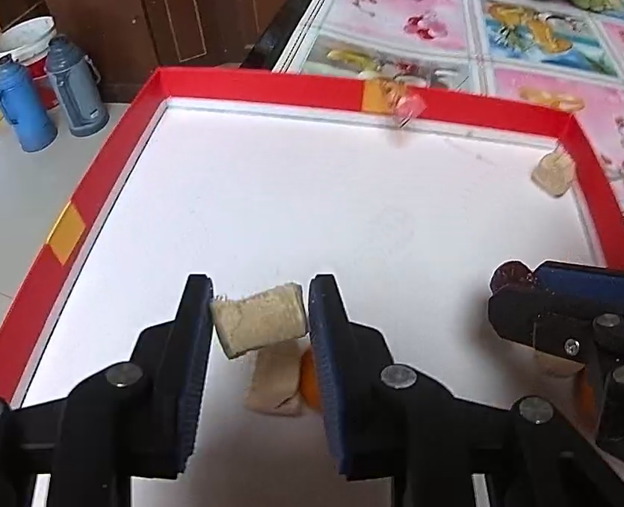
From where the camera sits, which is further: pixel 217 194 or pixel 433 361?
pixel 217 194

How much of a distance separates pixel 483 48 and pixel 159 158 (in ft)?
0.91

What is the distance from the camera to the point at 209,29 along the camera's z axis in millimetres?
1424

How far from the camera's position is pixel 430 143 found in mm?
258

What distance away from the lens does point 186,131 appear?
0.841ft

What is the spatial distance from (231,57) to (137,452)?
1656 mm

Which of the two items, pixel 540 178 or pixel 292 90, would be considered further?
pixel 292 90

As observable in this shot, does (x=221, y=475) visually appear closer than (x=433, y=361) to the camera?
Yes

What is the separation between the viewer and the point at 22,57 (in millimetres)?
1293

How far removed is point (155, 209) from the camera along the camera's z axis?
0.22m

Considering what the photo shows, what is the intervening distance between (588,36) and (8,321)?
0.51m

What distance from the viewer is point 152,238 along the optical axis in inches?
8.28

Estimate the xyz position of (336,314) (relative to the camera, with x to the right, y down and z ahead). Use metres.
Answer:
(0.006, 0.014, 0.105)

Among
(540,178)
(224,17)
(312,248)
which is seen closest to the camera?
(312,248)

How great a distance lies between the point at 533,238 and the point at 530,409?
0.538 ft

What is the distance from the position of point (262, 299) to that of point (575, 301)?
3.56 inches

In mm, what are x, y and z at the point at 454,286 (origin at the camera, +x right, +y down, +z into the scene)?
(64, 16, 200)

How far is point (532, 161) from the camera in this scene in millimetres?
252

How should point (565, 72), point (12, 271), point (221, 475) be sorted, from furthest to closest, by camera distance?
point (12, 271)
point (565, 72)
point (221, 475)

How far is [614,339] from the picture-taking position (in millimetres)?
94

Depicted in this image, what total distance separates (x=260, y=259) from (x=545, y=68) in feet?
0.94

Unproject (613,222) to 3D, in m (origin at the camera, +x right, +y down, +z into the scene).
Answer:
(0.156, -0.008, 0.199)

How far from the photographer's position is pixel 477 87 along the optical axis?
0.31 metres
